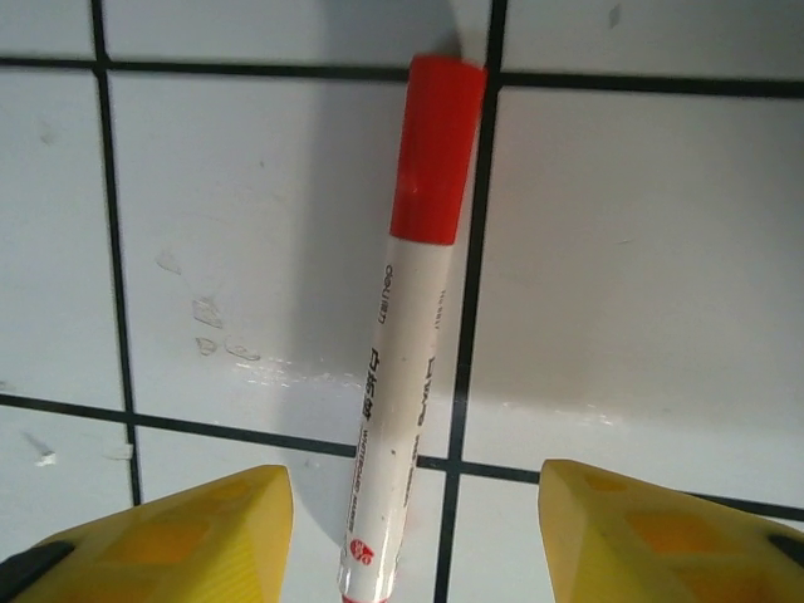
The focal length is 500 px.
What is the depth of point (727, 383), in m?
0.121
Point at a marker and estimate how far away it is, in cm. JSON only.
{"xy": [403, 378], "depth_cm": 11.8}
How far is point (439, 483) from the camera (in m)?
0.140
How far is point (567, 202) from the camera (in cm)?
11.7
